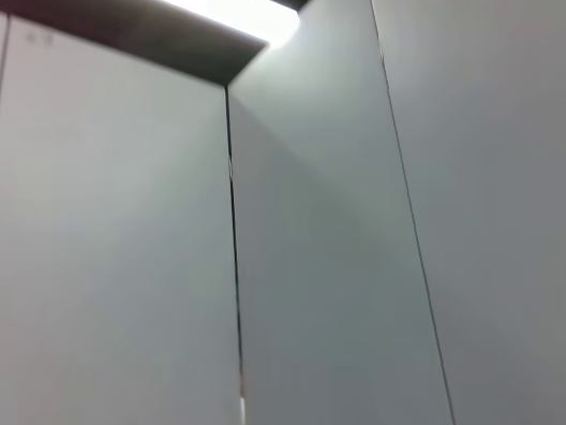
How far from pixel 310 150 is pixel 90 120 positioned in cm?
35.5

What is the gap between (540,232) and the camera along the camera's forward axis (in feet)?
2.00

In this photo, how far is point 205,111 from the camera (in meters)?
1.16

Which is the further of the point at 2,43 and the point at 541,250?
the point at 2,43

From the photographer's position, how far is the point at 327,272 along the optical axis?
2.795 ft

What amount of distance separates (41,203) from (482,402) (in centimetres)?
64.4

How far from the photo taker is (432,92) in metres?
0.75

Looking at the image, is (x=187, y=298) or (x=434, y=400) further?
(x=187, y=298)

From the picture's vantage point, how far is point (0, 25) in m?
1.02

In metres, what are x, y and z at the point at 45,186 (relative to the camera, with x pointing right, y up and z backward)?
(-0.339, 0.038, -0.942)

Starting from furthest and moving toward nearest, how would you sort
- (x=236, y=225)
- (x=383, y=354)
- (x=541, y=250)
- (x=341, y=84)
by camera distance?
(x=236, y=225) > (x=341, y=84) > (x=383, y=354) > (x=541, y=250)

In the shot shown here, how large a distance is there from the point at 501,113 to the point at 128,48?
85.14 inches

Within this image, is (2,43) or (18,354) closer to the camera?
(18,354)

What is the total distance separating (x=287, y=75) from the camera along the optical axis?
102.9 cm

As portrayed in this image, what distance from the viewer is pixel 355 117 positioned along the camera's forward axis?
0.86m

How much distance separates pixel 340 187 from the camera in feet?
2.83

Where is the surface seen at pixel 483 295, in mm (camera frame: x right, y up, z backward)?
(201, -83, -647)

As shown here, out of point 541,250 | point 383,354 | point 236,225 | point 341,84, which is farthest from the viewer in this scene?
point 236,225

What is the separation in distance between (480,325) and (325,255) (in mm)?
265

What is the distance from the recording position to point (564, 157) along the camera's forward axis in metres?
0.60

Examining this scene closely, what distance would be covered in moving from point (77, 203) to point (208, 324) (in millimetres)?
265

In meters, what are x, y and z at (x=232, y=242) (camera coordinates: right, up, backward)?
(-0.084, -0.049, -1.073)

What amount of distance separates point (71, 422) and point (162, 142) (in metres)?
0.46
